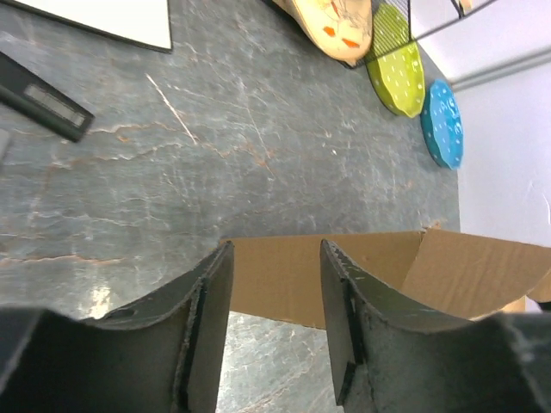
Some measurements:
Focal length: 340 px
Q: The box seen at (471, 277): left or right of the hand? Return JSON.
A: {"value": "right"}
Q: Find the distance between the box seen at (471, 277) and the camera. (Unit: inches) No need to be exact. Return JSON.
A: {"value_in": 6}
